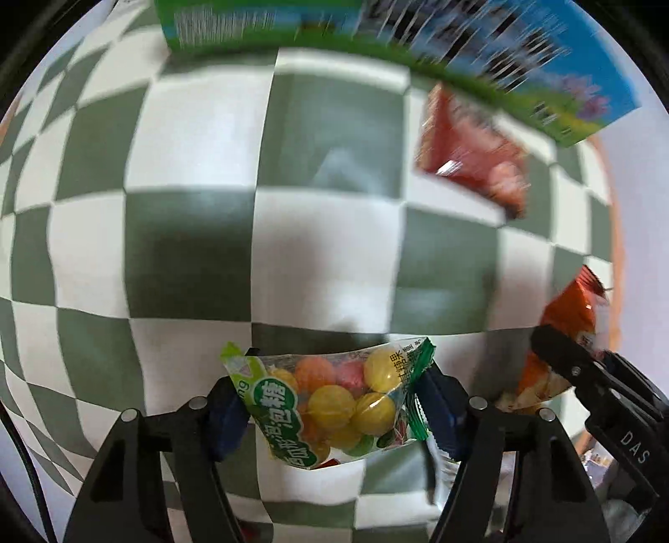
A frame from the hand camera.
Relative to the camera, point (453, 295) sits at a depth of 150 mm.
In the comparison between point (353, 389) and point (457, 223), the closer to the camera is point (353, 389).
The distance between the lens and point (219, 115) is 112 mm.
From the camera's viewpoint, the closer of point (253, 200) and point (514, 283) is point (253, 200).
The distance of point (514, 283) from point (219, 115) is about 225 mm.
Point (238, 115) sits 114 mm from the camera.
